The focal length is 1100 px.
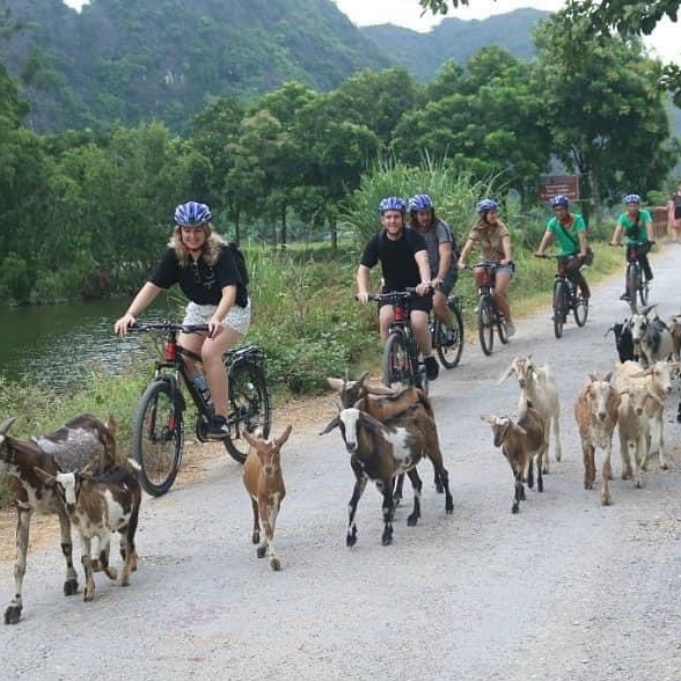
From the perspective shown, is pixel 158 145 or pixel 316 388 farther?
pixel 158 145

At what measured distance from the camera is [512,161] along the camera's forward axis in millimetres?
43793

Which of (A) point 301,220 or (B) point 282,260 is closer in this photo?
(B) point 282,260

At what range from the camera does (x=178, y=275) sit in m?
9.03

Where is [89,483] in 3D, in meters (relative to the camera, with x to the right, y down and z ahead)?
(-1.47, 0.84, 6.53)

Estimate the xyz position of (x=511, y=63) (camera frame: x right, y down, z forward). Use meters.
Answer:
(7.45, -12.09, 48.12)

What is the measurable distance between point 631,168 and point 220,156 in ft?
80.6

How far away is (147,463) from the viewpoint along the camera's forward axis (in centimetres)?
929

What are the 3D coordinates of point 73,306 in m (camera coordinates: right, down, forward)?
(-12.02, -1.54, 50.17)

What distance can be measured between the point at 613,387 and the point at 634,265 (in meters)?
9.89

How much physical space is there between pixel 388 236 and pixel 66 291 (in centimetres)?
4363

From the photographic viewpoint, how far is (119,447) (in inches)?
392

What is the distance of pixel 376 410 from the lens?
7810mm

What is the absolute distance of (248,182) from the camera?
2254 inches

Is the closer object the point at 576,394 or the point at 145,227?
the point at 576,394

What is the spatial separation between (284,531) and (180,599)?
4.89ft

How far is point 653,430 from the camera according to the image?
8.93 m

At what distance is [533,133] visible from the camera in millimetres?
44282

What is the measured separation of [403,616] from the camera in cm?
591

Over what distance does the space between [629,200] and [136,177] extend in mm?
46935

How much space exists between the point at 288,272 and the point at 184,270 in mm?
8212

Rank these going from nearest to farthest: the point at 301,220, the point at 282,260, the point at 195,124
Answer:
the point at 282,260
the point at 301,220
the point at 195,124

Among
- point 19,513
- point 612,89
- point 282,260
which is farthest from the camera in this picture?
point 612,89
